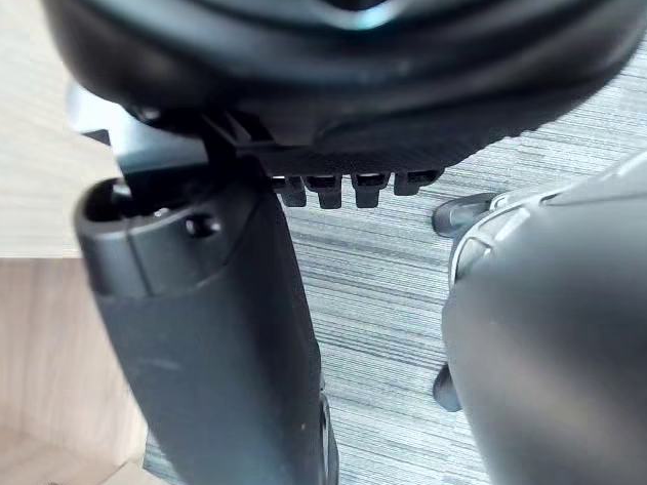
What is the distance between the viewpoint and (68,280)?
631mm

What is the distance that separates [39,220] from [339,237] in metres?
0.43

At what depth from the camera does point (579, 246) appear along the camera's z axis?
16.3cm

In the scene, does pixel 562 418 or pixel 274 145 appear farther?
pixel 562 418

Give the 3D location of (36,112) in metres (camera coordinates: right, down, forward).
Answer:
(-0.306, -0.139, 0.334)

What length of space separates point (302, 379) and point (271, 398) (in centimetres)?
1.1

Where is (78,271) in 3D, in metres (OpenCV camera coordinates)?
(-0.486, 0.057, 0.627)

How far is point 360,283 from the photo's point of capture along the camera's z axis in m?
0.60

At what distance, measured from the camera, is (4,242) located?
325 millimetres

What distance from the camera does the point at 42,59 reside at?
1.077ft

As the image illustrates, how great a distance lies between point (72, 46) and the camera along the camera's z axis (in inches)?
1.74

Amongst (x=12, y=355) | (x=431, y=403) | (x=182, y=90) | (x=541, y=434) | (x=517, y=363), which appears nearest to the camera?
(x=182, y=90)

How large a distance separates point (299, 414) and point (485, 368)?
0.438 feet

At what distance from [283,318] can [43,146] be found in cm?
42.9

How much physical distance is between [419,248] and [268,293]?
55.4 cm

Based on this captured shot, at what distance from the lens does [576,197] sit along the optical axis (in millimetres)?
181

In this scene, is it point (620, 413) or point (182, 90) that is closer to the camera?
point (182, 90)

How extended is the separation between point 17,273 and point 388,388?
791mm

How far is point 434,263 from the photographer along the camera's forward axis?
0.58m

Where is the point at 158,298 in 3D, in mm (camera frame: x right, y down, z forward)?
(-27, 9, 51)

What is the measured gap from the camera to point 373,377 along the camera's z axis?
59.2 cm

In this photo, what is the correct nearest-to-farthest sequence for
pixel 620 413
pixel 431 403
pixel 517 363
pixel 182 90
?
pixel 182 90 → pixel 620 413 → pixel 517 363 → pixel 431 403

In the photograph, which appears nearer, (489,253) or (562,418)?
(562,418)
